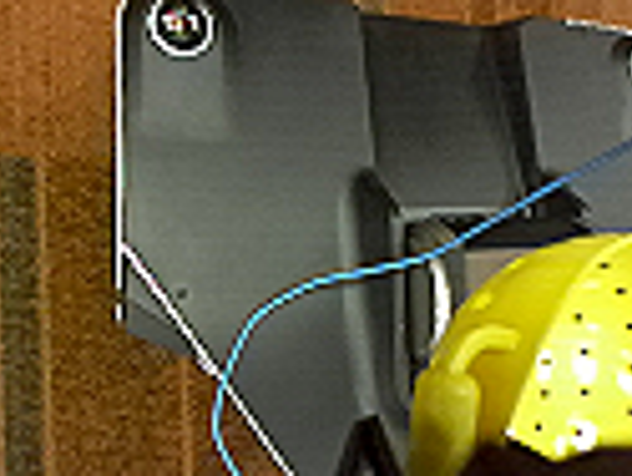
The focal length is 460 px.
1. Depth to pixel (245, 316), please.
Maybe 39.7 cm.
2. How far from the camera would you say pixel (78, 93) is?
The depth is 65.2 cm.
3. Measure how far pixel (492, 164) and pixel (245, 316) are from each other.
32.2 cm or so.
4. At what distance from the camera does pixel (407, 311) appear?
It's 38.1 cm away.
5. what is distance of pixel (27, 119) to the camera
I'd estimate 63.8 cm.
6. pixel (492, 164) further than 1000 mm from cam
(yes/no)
no
